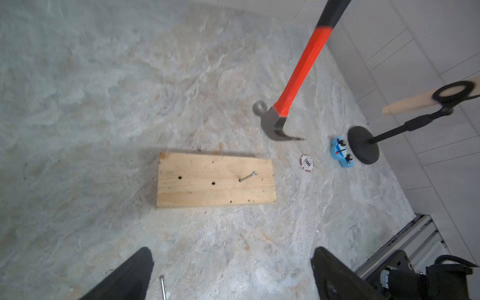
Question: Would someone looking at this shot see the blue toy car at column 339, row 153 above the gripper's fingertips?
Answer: yes

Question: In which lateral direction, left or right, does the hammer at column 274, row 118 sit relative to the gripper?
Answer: right

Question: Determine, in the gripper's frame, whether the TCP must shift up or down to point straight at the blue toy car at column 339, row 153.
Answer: down

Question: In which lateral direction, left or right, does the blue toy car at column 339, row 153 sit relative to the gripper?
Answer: right

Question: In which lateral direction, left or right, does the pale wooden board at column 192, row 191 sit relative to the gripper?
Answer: left

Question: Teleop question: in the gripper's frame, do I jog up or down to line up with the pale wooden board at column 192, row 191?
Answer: down

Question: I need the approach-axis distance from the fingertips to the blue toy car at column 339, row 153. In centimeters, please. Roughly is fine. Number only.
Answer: 32

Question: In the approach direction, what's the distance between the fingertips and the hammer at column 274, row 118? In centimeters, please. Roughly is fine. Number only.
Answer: 16

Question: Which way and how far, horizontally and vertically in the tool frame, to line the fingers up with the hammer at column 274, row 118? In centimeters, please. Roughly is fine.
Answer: 6 right, 3 up

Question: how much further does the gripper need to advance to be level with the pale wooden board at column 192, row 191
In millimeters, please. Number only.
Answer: 138

